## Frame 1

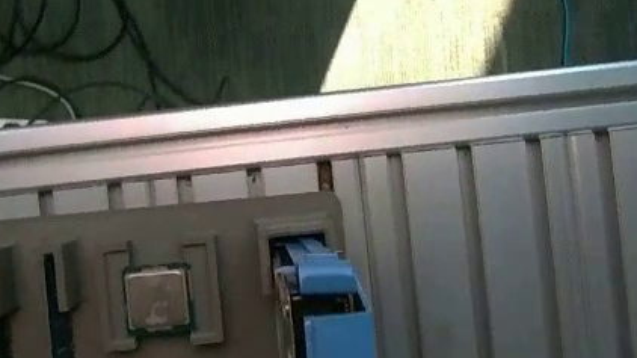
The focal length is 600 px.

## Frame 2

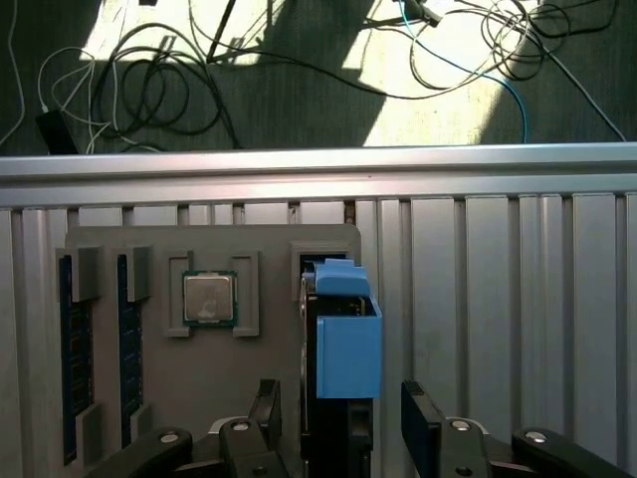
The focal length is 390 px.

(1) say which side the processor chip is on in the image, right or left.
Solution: left
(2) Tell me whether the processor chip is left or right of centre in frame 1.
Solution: left
